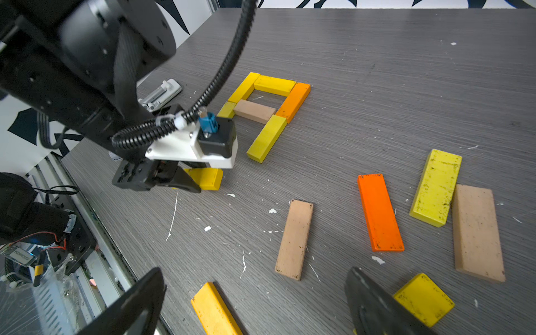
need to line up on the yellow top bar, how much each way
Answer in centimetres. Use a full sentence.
The sideways and vertical offset from the gripper's axis to the yellow top bar is 2.7 centimeters right and 6.0 centimeters up.
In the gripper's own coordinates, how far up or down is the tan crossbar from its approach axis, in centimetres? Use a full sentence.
Relative to where the jaws point in the wrist view, the tan crossbar is 1.8 centimeters up.
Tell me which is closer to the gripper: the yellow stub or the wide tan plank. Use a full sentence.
Given the yellow stub and the wide tan plank, the closer one to the gripper is the wide tan plank.
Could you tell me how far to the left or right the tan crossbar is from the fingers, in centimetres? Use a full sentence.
Lining my fingers up with the tan crossbar takes a sideways move of 1.3 centimeters left.
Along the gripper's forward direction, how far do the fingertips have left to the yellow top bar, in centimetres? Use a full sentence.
Along where the gripper points, the separation between its tips and the yellow top bar is 35.9 centimeters.
